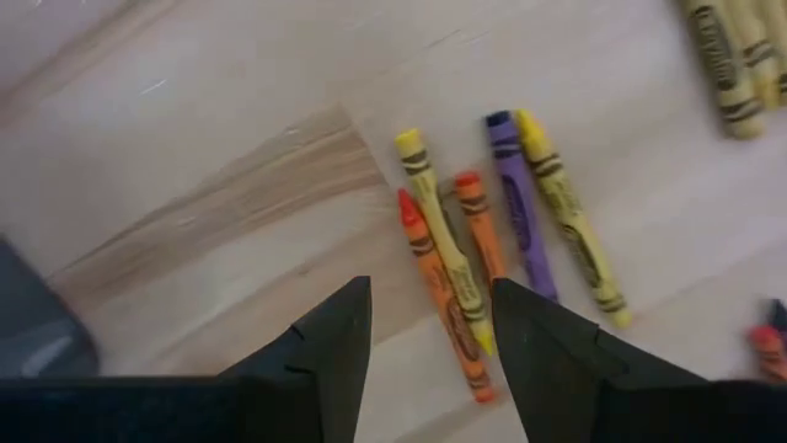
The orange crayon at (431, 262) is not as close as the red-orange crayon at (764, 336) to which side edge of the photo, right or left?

Right.

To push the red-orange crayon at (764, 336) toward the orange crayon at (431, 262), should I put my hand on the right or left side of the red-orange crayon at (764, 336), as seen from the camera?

Right.

